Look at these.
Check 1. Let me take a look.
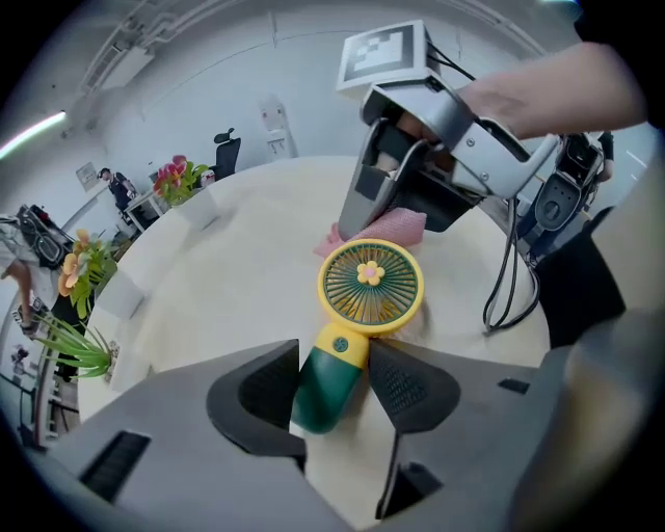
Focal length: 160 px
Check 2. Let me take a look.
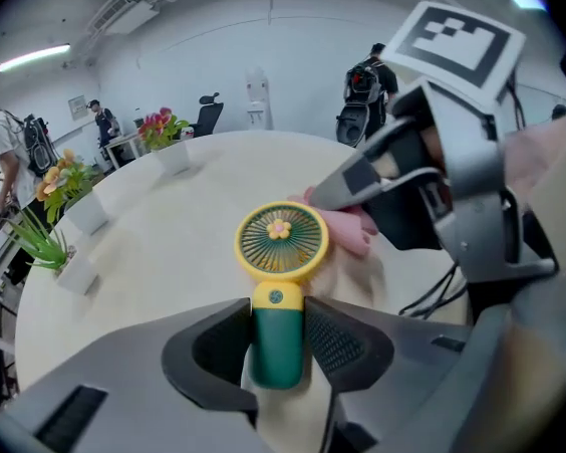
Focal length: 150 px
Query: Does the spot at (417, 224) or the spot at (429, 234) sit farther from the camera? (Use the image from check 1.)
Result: The farther one is the spot at (429, 234).
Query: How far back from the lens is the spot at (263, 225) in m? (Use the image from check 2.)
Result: Depth: 0.120 m.
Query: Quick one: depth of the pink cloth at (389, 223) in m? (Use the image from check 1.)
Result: The depth is 0.125 m.
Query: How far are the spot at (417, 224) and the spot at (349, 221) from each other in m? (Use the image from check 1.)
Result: Around 0.058 m, point to point.
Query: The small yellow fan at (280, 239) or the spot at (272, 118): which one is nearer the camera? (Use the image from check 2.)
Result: The small yellow fan at (280, 239) is nearer the lens.
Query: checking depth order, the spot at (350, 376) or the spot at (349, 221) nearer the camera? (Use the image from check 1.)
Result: It looks like the spot at (350, 376) is nearer.
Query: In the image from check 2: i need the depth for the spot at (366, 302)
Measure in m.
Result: Looks like 0.119 m.
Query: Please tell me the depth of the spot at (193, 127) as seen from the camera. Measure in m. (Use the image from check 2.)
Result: Its depth is about 1.548 m.
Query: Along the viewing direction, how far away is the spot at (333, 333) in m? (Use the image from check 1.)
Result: Estimated at 0.093 m.
